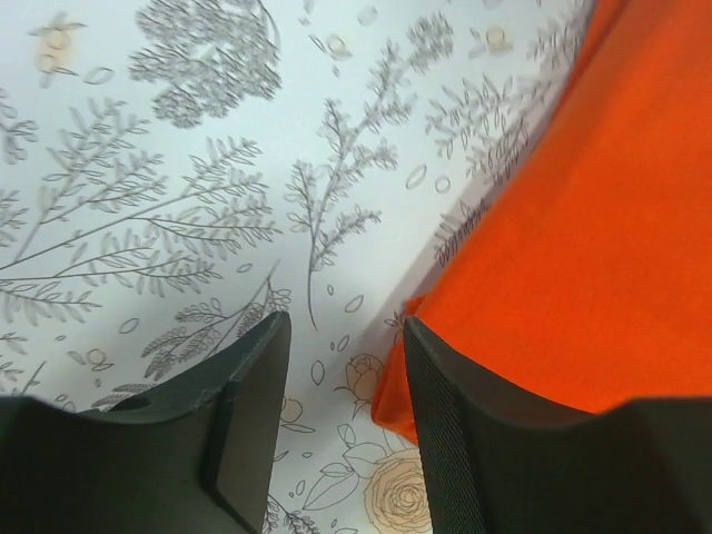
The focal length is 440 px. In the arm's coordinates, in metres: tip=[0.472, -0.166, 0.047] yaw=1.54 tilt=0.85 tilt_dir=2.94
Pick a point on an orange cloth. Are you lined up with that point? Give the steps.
Orange cloth: pixel (576, 292)
Going straight down, the gripper lands at: (332, 313)
Error right in the image: about 0.100 m
Error up in the image: about 0.008 m
Image right, in the arm's axes = (cos(yaw), sin(yaw)) = (cos(1.54), sin(1.54)) = (0.031, 1.000)
Image up, in the arm's axes = (-sin(yaw), cos(yaw)) = (-1.000, 0.031)
Move = error right * image right + error up * image up = 0.100 * (0.031, 1.000) + 0.008 * (-1.000, 0.031) = (-0.005, 0.100) m
Goal = tip + move = (0.472, -0.166) + (-0.005, 0.100) = (0.467, -0.066) m
Length of the move = sqrt((-0.005)^2 + 0.100^2) = 0.100 m
Lined up (within 0.02 m)? 0.100 >= 0.02, so no
